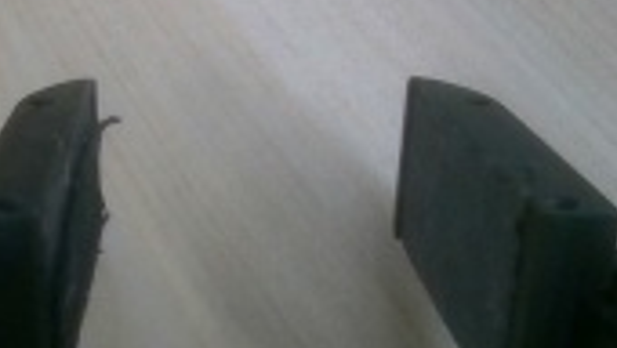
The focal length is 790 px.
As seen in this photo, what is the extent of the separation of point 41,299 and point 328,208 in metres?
0.065

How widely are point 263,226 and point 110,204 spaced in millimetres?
25

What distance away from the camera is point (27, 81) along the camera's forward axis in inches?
5.23

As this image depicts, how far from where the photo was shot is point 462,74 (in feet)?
0.435

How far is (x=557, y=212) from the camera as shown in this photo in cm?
7.3

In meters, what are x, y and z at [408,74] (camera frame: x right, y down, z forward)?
(0.016, -0.017, 0.132)

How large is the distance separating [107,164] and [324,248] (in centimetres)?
3.8

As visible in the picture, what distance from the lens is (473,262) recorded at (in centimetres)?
8.4

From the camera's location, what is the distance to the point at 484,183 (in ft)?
0.268

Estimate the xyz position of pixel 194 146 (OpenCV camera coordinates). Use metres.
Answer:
(-0.019, -0.005, 0.130)

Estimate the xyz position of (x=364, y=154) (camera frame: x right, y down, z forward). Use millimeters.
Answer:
(8, -3, 130)

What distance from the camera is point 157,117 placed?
0.430ft

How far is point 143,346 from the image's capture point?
0.404 ft

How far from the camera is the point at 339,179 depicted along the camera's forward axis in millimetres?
129

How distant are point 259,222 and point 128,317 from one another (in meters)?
0.025

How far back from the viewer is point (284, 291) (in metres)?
0.125

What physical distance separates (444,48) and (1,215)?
86 mm

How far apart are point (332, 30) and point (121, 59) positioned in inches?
1.44
